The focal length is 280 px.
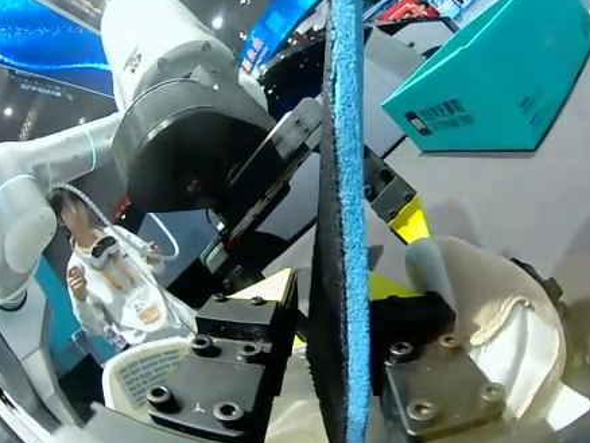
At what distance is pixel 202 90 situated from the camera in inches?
4.74

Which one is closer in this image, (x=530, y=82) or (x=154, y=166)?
(x=154, y=166)

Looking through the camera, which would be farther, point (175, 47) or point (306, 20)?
point (306, 20)

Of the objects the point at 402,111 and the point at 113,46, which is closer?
the point at 113,46

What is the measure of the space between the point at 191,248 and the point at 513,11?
111.39 inches

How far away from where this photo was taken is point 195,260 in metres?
2.684

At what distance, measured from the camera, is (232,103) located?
0.454 feet

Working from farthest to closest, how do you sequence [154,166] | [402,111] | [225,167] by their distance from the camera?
[402,111], [225,167], [154,166]

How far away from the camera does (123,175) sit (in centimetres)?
11.3

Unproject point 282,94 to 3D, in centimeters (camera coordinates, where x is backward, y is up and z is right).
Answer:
(-255.9, 120.6, -14.1)

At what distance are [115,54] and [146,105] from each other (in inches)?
5.89

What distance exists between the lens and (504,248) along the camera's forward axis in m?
0.192

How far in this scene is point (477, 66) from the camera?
0.690 feet

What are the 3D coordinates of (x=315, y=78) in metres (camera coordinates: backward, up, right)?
(-2.469, 1.347, 0.181)

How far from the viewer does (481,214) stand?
0.251m

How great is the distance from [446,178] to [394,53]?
0.439 m

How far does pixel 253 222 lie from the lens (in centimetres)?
18.8

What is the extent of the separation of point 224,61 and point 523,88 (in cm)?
29.9

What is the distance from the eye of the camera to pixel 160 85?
110mm

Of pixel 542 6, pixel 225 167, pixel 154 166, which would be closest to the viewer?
pixel 154 166

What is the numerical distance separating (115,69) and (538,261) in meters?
0.366

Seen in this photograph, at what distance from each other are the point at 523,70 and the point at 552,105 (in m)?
0.061

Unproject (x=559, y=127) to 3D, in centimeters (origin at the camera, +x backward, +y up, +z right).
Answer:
(-20.0, 8.7, 28.9)
